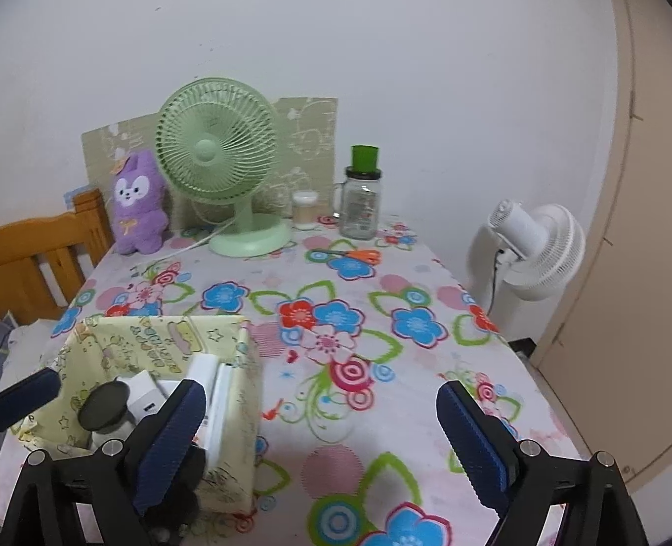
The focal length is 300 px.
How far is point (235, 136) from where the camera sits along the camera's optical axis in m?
0.396

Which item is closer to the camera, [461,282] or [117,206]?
[117,206]

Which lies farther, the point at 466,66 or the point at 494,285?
the point at 494,285

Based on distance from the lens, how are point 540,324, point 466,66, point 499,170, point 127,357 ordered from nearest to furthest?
1. point 127,357
2. point 466,66
3. point 499,170
4. point 540,324

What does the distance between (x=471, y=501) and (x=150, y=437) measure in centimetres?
27.5

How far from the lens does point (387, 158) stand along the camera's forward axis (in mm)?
688

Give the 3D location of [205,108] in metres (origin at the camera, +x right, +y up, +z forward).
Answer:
(-0.186, 0.247, 0.371)

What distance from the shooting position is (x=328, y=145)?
645 mm

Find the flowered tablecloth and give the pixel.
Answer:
(372, 307)

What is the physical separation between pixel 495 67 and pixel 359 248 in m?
0.624

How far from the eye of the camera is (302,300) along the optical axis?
44.4 cm

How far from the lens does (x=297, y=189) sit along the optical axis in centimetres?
68.6

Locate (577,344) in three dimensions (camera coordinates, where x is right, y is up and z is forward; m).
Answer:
(1.059, -0.276, 0.985)

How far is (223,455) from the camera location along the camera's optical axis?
15.5 cm

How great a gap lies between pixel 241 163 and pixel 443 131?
1.685 ft

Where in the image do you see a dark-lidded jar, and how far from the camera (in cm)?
[105, 408], 20.7 cm

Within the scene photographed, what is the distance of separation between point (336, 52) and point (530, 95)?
0.565 meters

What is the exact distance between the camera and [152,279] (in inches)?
18.73

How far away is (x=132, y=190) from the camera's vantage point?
0.507 metres
